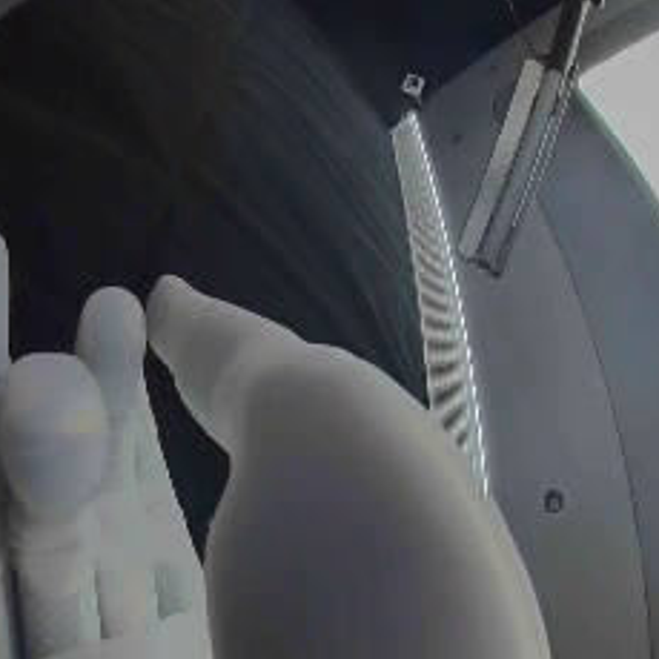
point (465, 434) depth (from camera) (feet): 5.3
point (565, 571) depth (from camera) (feet): 3.7
camera-to-point (411, 219) distance (feet): 7.8
range point (431, 382) to point (525, 419) (feet): 1.5
farther from camera (point (525, 419) vs point (179, 153)): point (525, 419)
far object point (431, 382) vs point (265, 279): point (431, 382)
line length point (265, 279) to point (465, 434) (feet): 3.5
